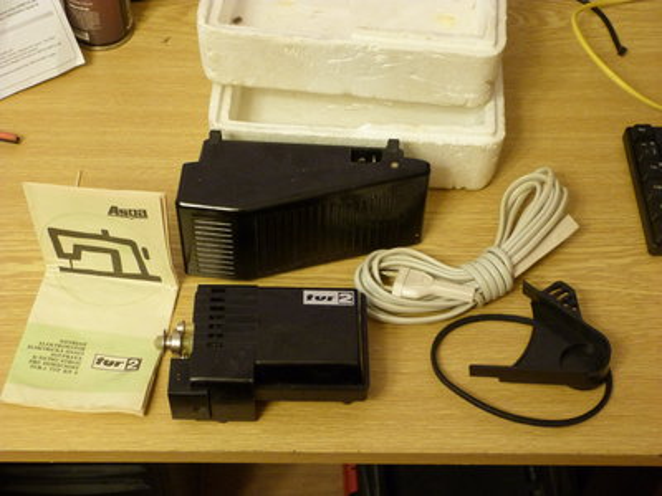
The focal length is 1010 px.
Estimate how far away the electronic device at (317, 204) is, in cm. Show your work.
Endpoints: (175, 202), (423, 215)
Real span: about 20.1 cm
Span in pixels = sqrt((423 - 175)^2 + (215 - 202)^2) = 248 px
Depth = focal length * real span / span in pixels = 1010 * 20.1 / 248 = 81.9 cm
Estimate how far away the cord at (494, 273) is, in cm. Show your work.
Endpoints: (367, 307), (568, 204)
Real span: about 18.5 cm
Span in pixels = sqrt((568 - 367)^2 + (307 - 204)^2) = 226 px
Depth = focal length * real span / span in pixels = 1010 * 18.5 / 226 = 82.7 cm
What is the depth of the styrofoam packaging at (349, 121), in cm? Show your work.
Endpoints: (209, 128), (506, 117)
Real span: about 27.3 cm
Span in pixels = sqrt((506 - 209)^2 + (128 - 117)^2) = 297 px
Depth = focal length * real span / span in pixels = 1010 * 27.3 / 297 = 92.8 cm
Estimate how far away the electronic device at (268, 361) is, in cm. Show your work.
Endpoints: (170, 358), (369, 357)
Real span: about 14.4 cm
Span in pixels = sqrt((369 - 170)^2 + (358 - 357)^2) = 199 px
Depth = focal length * real span / span in pixels = 1010 * 14.4 / 199 = 73.1 cm
